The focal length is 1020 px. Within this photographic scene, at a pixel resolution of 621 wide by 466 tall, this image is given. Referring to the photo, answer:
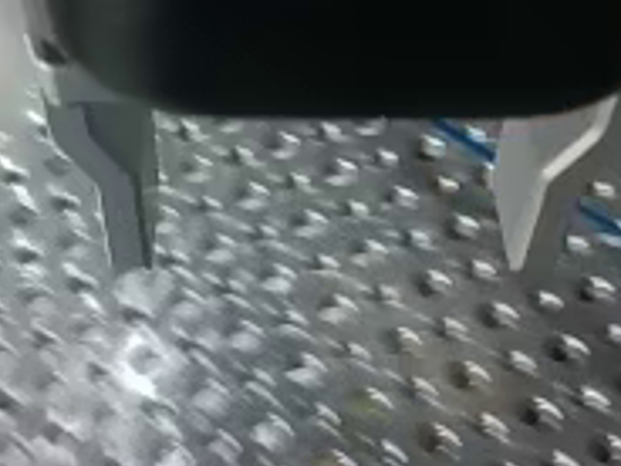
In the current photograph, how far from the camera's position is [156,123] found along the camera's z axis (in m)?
0.327

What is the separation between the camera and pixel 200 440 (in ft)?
0.930

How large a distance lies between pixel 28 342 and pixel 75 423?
0.029m

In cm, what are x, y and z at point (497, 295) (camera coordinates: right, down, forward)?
(5.3, 1.8, 29.7)

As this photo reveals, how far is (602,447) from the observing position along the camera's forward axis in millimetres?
278

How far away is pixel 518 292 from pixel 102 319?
0.121 m

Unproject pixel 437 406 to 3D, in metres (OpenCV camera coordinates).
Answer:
(0.034, 0.047, 0.285)

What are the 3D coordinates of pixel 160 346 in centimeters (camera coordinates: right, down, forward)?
(-4.3, 3.3, 29.6)

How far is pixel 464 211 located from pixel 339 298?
46 millimetres

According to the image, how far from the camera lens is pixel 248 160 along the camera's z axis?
0.320m

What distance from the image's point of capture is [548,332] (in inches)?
11.48

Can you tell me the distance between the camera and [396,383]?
0.288m

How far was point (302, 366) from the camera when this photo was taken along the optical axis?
29.1 cm

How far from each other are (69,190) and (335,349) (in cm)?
9.8

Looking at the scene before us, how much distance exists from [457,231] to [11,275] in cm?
13.5

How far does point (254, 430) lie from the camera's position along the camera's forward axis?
0.932ft

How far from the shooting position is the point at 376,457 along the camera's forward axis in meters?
0.279

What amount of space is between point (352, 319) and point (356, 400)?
0.078 ft
